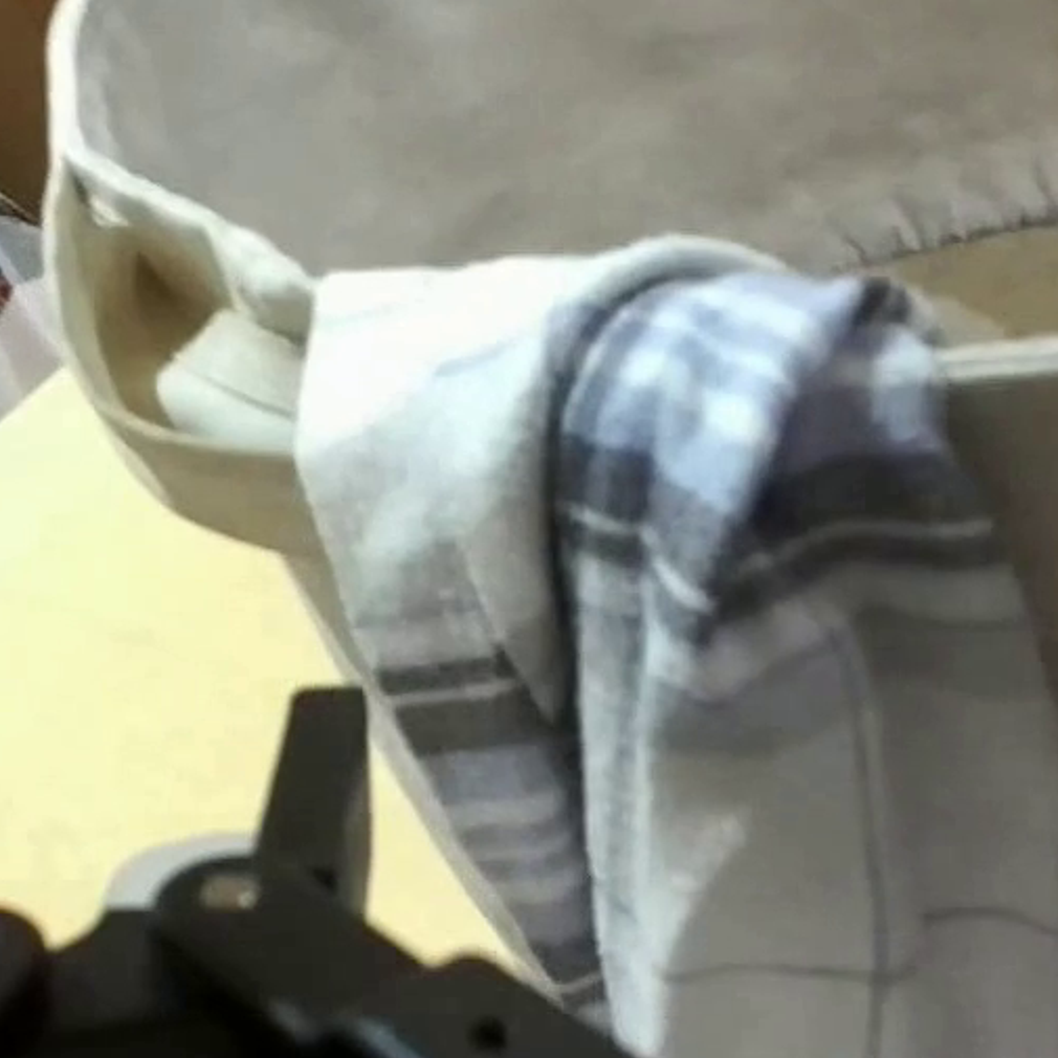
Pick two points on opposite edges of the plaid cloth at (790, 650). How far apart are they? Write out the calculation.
Actual size ≈ 8.6 cm
Edge pixels: (428, 780), (1010, 572)
Size in pixels = √((1010 - 428)² + (780 - 572)²) = 618 px
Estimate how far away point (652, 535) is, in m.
0.179
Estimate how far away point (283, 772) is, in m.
0.136
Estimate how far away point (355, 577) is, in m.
0.208
